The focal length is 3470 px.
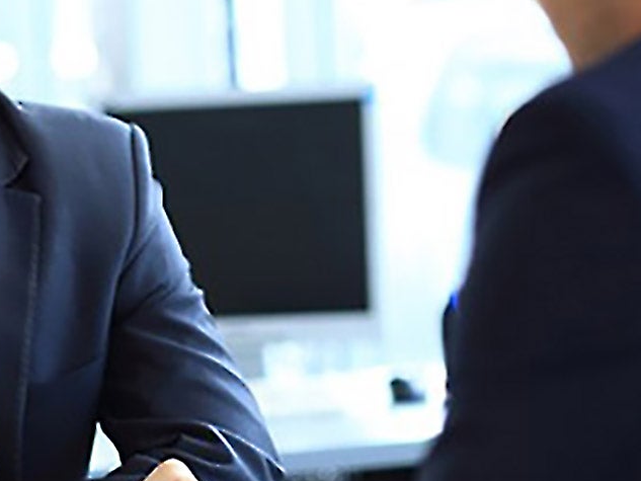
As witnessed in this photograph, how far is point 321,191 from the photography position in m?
6.15

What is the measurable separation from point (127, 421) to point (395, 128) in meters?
4.50

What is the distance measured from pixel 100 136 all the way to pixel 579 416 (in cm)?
208

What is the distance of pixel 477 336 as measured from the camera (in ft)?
6.26

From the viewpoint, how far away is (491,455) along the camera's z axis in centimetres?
189

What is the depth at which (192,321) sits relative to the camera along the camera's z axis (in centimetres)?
380

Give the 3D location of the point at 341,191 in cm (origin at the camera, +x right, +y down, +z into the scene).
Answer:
(4, -9, 614)

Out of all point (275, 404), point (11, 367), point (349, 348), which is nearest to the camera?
point (11, 367)

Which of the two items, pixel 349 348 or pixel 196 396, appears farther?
pixel 349 348

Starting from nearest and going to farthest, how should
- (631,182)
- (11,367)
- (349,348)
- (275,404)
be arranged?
1. (631,182)
2. (11,367)
3. (275,404)
4. (349,348)

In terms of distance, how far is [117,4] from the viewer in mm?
8195

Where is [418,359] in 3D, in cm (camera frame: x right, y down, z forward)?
(23, 29, 830)

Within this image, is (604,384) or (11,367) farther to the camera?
(11,367)

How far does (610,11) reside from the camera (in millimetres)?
2083

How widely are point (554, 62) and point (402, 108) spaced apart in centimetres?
37

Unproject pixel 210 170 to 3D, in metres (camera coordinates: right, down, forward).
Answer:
(-0.20, -0.12, 6.18)

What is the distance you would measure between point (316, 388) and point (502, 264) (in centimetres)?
421

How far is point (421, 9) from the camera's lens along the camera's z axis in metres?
8.20

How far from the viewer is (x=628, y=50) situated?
1964 mm

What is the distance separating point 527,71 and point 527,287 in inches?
249

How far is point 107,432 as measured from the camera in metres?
3.77

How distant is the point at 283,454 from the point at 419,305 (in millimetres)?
2896

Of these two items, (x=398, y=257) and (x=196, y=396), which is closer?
(x=196, y=396)
